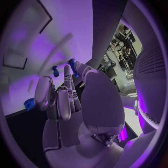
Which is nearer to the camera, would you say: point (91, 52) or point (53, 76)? Point (53, 76)
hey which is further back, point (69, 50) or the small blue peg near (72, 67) The small blue peg near (72, 67)
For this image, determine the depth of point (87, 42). 112 mm
